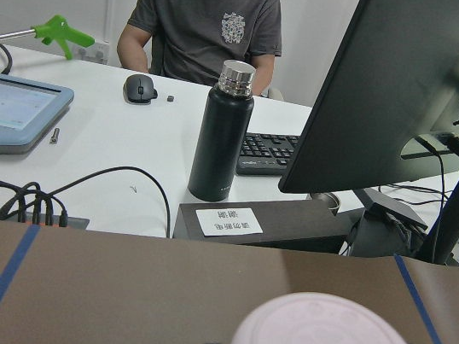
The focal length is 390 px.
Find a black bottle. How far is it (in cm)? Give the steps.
Location: (230, 102)
Opposite edges: (201, 125), (243, 136)
Apparent size = sqrt((243 - 201)^2 + (136 - 125)^2) = 43 px
Physical size: about 6.6 cm
Depth = focal length * physical size / apparent size = 390 * 6.6 / 43 = 59.9 cm
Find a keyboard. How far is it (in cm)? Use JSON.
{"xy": [266, 153], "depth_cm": 80.0}
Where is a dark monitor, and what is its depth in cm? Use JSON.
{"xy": [446, 27], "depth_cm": 43.6}
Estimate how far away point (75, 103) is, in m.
0.79
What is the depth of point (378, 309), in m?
0.41
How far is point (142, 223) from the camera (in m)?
0.57
